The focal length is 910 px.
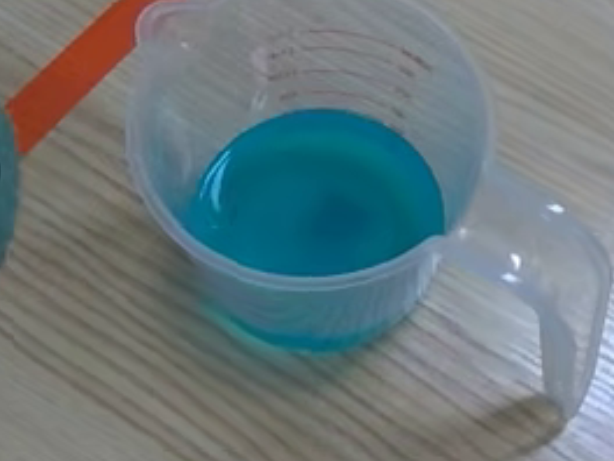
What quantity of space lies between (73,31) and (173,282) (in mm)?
110

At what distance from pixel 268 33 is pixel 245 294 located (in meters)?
0.072

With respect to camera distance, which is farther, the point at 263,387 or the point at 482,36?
the point at 482,36

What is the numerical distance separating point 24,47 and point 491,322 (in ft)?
0.644

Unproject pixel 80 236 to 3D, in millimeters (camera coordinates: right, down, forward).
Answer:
(-73, 1, 317)

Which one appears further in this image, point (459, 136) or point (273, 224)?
point (273, 224)

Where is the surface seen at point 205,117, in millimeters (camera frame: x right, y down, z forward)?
(-28, -32, 267)

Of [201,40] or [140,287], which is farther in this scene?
[140,287]

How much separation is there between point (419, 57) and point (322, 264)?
0.067 metres

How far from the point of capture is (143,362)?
0.299 meters

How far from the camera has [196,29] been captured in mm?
247

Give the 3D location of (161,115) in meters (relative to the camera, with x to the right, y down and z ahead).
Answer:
(-0.037, -0.030, 0.246)

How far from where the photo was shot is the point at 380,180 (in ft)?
0.916

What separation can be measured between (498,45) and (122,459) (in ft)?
0.636

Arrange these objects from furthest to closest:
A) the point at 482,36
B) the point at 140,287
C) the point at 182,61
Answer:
the point at 482,36
the point at 140,287
the point at 182,61

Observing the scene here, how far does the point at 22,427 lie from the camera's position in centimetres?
29.2

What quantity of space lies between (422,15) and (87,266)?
5.50 inches

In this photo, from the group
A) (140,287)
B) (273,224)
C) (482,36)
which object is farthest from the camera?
(482,36)

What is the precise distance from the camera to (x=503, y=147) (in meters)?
0.325

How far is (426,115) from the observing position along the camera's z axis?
0.264 metres

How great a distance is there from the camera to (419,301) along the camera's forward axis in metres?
0.302

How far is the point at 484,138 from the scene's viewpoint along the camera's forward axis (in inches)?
9.16

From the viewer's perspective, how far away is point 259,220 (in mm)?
277
